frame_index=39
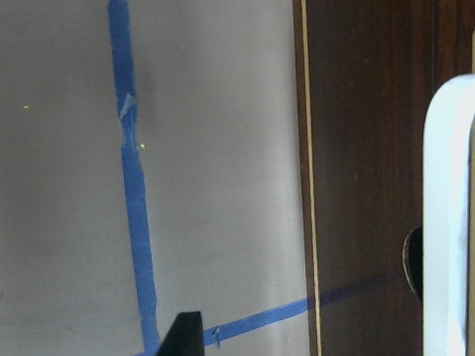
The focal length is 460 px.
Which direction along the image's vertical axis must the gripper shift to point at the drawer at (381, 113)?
In image space, the end effector points at the drawer at (381, 113) after moving up.
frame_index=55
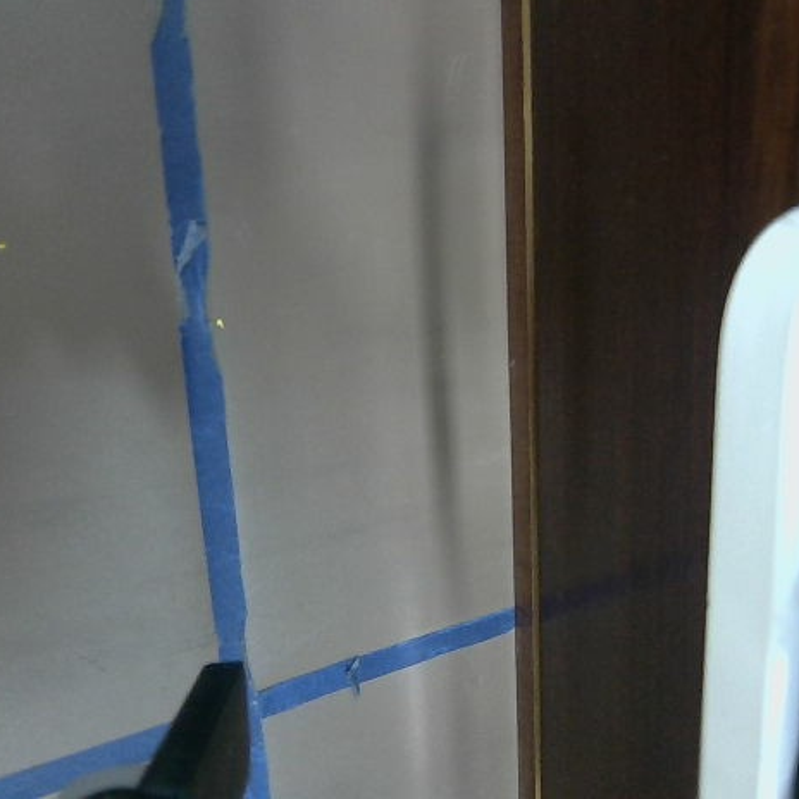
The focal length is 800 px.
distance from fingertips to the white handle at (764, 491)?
The gap between the jaw tips and the white handle at (764, 491) is about 6.8 cm.
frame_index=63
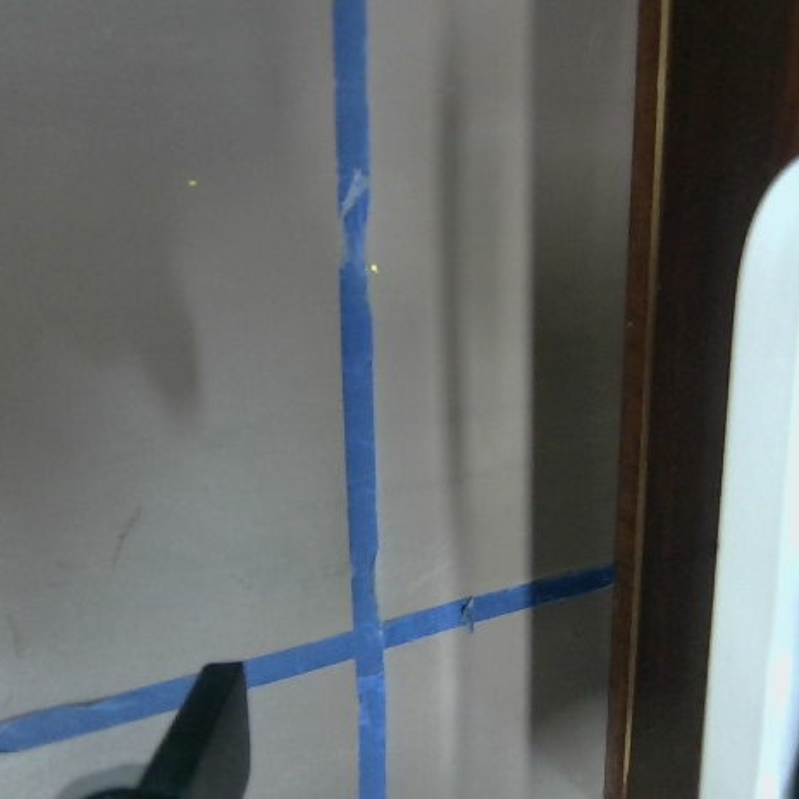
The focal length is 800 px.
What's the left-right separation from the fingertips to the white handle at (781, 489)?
Taken left-right from the claw, the white handle at (781, 489) is located 4.8 cm right.
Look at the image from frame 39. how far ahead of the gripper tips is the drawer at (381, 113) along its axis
Along where the gripper points, the separation between its tips and the drawer at (381, 113) is 6.9 cm.
